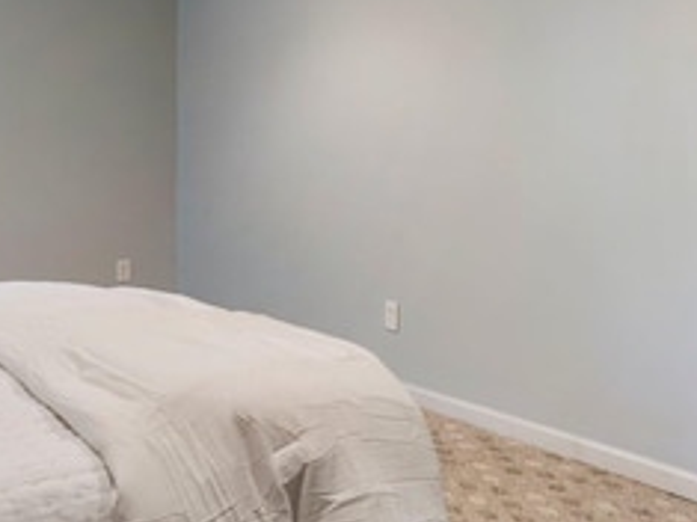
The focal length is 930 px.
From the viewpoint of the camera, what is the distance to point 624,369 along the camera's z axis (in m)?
3.26

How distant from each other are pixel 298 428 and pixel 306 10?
132 inches

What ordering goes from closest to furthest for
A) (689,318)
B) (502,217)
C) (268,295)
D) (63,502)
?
(63,502) → (689,318) → (502,217) → (268,295)

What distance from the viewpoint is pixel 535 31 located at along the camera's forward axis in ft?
11.5

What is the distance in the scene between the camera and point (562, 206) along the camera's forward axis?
344 cm

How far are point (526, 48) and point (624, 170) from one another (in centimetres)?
63

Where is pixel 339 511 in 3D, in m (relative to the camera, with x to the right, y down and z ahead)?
(-0.02, 0.42, 1.55)

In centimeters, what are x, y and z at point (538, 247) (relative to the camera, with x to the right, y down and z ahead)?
(71, -5, 354)

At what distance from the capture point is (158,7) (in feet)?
17.8

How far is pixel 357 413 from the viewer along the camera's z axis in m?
1.66

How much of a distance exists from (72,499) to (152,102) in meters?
4.33

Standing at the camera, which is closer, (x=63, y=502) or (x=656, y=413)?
(x=63, y=502)

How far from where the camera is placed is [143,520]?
1.37 metres

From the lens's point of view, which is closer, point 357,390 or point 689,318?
point 357,390

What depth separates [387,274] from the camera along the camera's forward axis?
4.22 meters

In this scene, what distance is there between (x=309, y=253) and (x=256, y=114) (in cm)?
85

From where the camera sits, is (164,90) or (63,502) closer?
(63,502)

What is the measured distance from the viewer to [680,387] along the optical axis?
10.1 feet

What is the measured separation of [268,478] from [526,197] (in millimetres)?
2276

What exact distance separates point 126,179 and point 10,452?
407 cm

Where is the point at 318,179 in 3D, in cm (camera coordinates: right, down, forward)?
(-15, -40, 457)

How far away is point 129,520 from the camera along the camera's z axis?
1366 mm

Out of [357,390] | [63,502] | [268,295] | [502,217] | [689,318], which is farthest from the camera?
[268,295]
